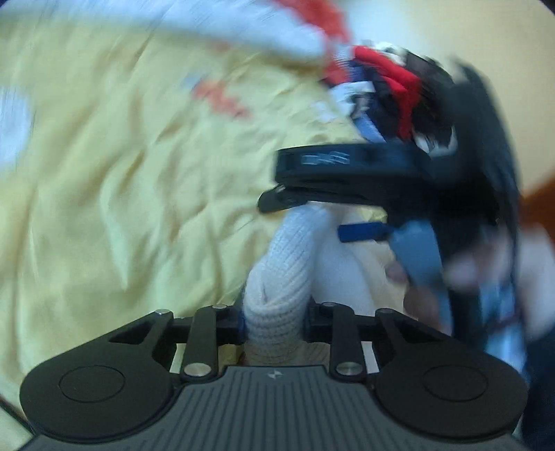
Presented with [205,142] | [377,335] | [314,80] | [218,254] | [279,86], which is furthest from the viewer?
[314,80]

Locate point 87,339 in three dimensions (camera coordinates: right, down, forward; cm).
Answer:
(-9.2, 5.3, 9.5)

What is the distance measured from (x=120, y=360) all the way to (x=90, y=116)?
0.595ft

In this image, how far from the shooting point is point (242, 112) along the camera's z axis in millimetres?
299

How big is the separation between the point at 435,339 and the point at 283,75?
1.602 feet

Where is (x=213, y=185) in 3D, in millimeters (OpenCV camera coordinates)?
(-49, -37, 202)

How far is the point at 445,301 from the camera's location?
12.2cm

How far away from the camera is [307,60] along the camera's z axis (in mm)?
472

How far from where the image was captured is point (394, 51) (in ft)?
4.692

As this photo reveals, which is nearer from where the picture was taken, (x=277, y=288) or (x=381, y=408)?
(x=381, y=408)

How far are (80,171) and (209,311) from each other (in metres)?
0.125

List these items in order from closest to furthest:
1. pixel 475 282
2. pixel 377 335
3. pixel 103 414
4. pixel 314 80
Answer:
pixel 103 414, pixel 377 335, pixel 475 282, pixel 314 80

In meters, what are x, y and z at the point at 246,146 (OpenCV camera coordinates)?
(-0.029, -0.089, 0.260)

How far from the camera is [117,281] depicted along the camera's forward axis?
0.395ft

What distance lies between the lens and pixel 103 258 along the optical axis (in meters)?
0.120

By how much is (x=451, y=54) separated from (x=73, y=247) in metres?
2.599

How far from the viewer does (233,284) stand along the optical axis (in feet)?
0.559

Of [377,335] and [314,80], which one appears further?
[314,80]

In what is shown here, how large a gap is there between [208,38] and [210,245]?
30.7 cm

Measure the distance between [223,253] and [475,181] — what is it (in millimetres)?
161

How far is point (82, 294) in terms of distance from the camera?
0.340 feet

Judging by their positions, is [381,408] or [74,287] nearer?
[381,408]

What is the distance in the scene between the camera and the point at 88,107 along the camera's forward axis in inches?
5.81
